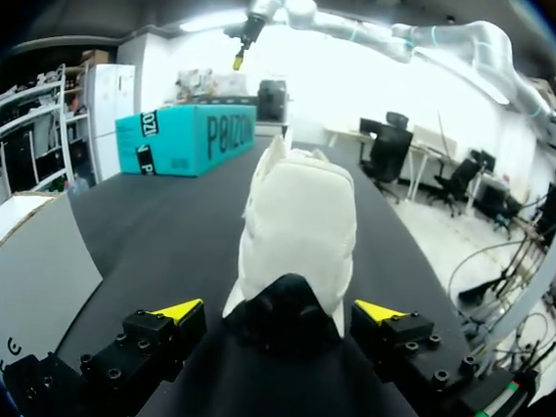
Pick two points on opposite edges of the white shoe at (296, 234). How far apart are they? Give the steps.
Real size ≈ 5.3 cm
Endpoints: (245, 226), (354, 243)
Size in pixels = √((354 - 245)² + (243 - 226)²) = 110 px
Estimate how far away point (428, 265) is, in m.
0.213
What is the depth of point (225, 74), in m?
2.345
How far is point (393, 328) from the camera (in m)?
0.067
